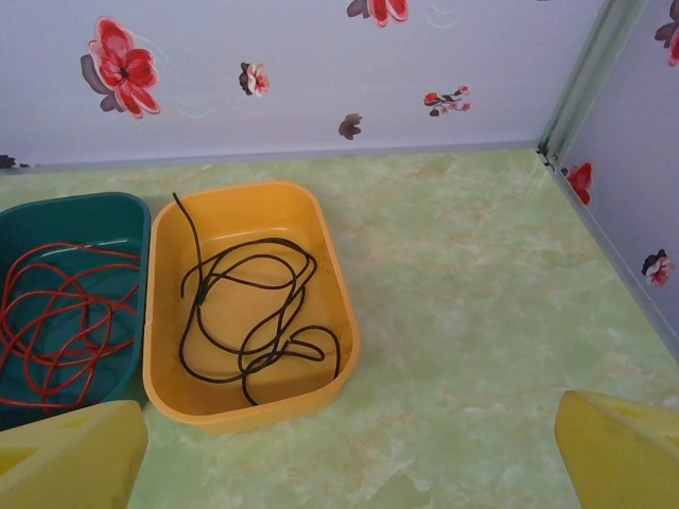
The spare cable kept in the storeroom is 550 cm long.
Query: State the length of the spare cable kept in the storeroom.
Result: 550 cm
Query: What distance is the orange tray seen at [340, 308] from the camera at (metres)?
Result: The camera is 0.359 meters from the orange tray seen at [340, 308].
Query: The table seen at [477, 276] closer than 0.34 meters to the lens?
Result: No
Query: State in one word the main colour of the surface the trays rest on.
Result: Green
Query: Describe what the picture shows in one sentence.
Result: Two yellow gripper fingers frame a green marbled surface holding a dark green tray of red wire and an orange-yellow tray of black wire, with flower-patterned panels behind.
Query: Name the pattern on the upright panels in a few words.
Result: Red and dark flowers
